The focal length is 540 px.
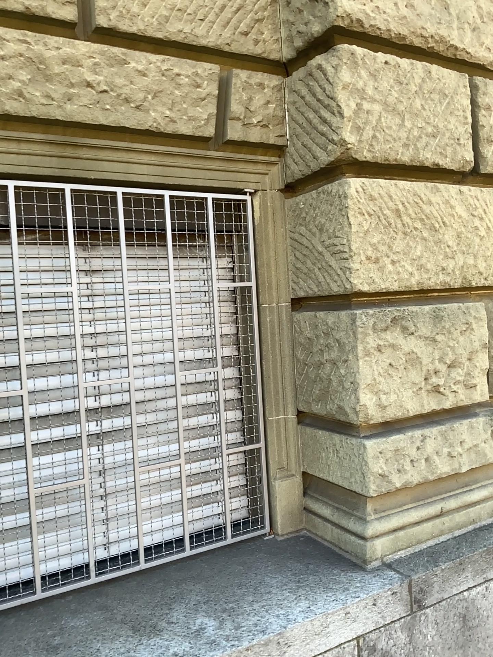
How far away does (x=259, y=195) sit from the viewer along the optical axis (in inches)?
93.3

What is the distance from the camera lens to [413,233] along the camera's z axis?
2.22 metres

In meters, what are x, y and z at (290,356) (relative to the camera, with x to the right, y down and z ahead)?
(0.20, 0.16, 2.40)

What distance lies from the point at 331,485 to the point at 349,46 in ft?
5.90

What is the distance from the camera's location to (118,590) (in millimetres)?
2002

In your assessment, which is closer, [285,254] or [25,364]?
[25,364]

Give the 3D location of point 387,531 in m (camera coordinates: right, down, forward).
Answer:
(0.57, 0.84, 2.17)

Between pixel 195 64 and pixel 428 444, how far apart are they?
1786mm

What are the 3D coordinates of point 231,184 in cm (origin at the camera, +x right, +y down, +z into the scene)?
(-6, -58, 230)

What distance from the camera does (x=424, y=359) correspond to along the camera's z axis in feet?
7.29

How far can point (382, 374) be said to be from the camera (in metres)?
2.12

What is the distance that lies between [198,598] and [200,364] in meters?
0.93

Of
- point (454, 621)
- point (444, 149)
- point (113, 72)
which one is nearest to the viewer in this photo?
point (113, 72)

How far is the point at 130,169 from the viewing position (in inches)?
83.3

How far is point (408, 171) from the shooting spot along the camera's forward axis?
2246 millimetres

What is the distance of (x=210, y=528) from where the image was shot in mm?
2385

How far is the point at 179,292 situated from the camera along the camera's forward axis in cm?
236

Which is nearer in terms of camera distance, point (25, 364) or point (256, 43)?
point (25, 364)

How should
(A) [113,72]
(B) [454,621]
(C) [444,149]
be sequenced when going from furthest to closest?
(C) [444,149] > (B) [454,621] > (A) [113,72]

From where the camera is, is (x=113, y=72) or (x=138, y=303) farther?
(x=138, y=303)

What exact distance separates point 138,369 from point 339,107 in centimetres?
131

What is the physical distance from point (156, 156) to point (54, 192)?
0.42m

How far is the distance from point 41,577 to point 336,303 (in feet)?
5.07
